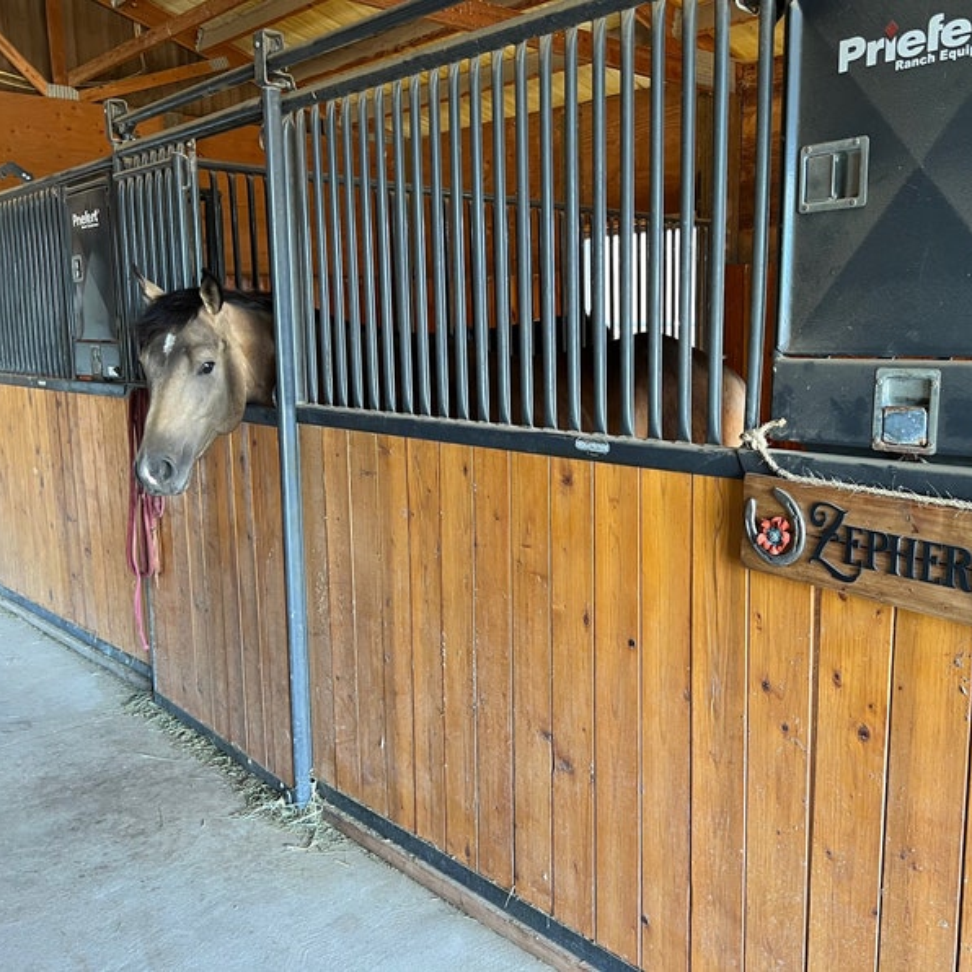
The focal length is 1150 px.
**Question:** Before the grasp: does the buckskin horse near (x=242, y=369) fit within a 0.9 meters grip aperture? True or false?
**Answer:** True.

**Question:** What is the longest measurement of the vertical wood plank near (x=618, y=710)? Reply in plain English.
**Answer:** close to 1.14 meters

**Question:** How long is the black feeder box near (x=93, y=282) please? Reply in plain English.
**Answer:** I'd say 0.79 meters.

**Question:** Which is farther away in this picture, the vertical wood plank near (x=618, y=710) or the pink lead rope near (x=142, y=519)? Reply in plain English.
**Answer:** The pink lead rope is the farther one.

